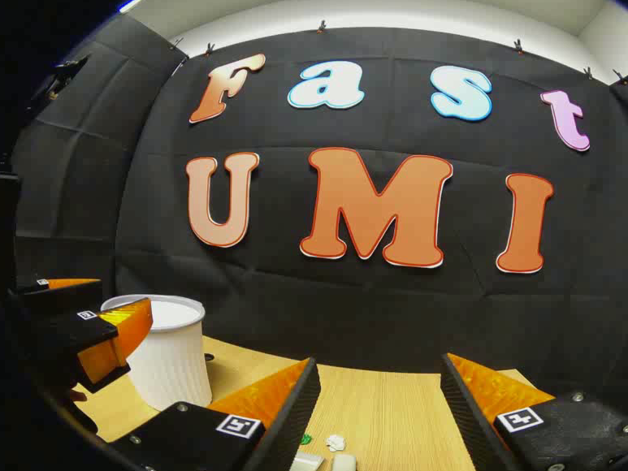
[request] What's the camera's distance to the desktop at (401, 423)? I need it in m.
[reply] Around 0.380 metres
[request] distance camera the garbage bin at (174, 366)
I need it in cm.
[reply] Around 35.4 centimetres
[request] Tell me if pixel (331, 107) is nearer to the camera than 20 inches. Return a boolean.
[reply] False
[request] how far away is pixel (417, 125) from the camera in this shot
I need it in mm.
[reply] Around 587 millimetres
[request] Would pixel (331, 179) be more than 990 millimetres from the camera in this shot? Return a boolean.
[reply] False
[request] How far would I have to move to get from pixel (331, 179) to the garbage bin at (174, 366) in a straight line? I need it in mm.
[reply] Around 580 millimetres
